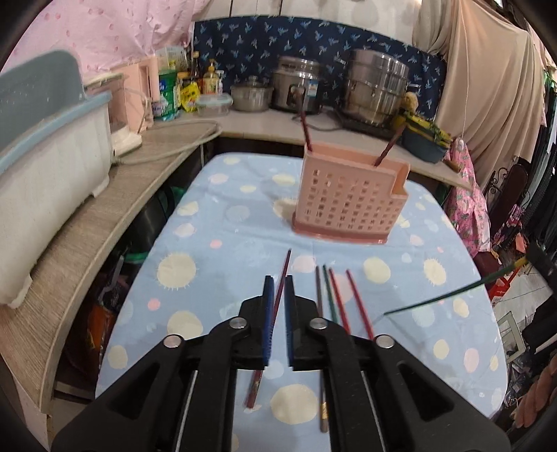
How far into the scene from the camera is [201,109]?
69.4 centimetres

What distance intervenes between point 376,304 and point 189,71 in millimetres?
1238

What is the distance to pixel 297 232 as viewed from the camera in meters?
0.370

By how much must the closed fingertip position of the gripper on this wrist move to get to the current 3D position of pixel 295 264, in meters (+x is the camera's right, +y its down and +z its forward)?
(0.024, 0.024, 0.191)

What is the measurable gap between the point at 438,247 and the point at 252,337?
18.66 inches

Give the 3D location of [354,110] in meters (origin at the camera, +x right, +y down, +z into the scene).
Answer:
(0.309, -0.478, 0.755)

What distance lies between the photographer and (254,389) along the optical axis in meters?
0.185

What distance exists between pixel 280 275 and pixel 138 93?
63.3cm

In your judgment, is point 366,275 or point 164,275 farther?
point 366,275

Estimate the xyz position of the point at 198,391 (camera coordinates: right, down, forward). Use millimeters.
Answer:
(-21, 44, 41)

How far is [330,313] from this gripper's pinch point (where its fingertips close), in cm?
17.3

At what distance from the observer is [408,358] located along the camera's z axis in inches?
1.97

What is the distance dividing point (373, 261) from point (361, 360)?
307 mm

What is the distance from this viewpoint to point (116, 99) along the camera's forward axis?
396 millimetres

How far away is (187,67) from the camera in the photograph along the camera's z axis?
85.1cm

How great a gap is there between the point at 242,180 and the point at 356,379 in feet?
1.528

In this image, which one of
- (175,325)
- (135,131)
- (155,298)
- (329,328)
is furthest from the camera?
(135,131)

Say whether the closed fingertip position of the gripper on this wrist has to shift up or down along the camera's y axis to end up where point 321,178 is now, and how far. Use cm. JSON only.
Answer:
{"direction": "up", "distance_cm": 10.2}

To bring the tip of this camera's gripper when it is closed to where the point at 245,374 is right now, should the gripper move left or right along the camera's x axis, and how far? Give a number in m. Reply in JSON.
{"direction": "left", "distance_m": 0.038}

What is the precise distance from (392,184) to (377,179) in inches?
1.08

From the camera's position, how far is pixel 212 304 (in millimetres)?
258

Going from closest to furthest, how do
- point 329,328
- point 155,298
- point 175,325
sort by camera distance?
point 329,328, point 175,325, point 155,298

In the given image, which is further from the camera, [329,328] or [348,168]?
[348,168]

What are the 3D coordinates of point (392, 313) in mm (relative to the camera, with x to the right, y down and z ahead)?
(169, 131, 267)

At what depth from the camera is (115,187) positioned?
1.034 ft

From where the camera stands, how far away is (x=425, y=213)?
1.538 feet
